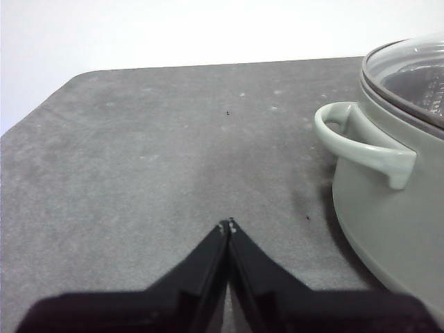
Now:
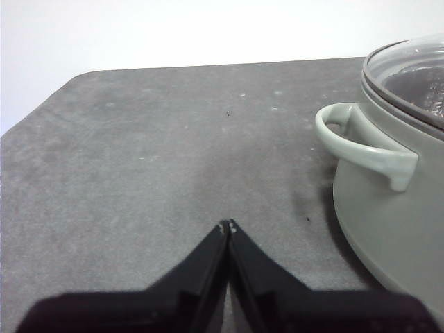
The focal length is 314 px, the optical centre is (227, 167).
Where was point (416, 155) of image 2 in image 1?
[415, 153]
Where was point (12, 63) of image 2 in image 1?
[12, 63]
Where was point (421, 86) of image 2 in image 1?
[420, 85]
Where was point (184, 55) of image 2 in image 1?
[184, 54]
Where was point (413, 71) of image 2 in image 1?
[412, 70]
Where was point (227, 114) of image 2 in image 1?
[227, 113]
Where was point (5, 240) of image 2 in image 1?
[6, 239]
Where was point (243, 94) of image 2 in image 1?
[243, 94]
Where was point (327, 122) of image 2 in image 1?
[326, 121]
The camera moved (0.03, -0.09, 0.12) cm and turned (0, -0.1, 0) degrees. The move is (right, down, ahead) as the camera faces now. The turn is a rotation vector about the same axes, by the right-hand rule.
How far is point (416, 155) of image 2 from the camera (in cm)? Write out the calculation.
Same point in image 1: (415, 153)
Lens distortion: small
Without the rotation = (415, 153) rotated by (0, 0.1, 0) degrees = (416, 153)
Parallax in y = 153 - 155 = -2 px, too small to triangulate
Estimated depth ≈ 16.7 cm
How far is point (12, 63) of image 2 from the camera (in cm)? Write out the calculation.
Same point in image 1: (12, 63)
Lens distortion: small
Without the rotation = (12, 63) rotated by (0, 0.1, 0) degrees = (13, 63)
Parallax in x = 13 - 12 = 1 px, too small to triangulate
Estimated depth ≈ 73.1 cm
